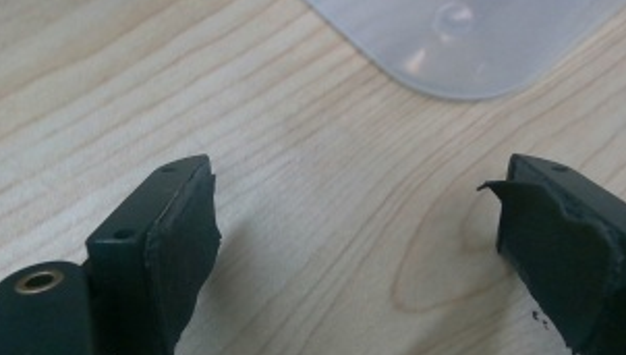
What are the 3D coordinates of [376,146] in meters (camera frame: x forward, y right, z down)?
(0.120, 0.017, -0.008)

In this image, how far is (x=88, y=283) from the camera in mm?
68

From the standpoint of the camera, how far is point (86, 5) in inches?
5.78

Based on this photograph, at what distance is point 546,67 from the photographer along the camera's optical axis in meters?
0.127

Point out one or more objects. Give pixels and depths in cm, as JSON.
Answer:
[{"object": "box", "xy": [467, 42], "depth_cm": 13.2}]

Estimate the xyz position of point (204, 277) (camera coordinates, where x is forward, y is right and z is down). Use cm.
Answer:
(9.1, -2.2, 2.0)

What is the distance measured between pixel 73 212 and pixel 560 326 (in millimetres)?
114

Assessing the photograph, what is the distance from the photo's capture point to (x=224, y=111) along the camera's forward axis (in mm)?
127

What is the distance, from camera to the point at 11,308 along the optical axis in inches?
2.43

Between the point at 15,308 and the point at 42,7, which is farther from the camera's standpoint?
the point at 42,7

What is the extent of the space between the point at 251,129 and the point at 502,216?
68mm

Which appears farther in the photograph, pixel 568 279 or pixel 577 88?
pixel 577 88

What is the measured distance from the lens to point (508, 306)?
0.330 ft

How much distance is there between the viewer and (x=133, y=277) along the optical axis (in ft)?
0.223

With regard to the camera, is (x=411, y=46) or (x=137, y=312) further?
(x=411, y=46)

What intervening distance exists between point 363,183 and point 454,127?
30 mm

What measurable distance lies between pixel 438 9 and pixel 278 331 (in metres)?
0.104

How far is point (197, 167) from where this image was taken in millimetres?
93
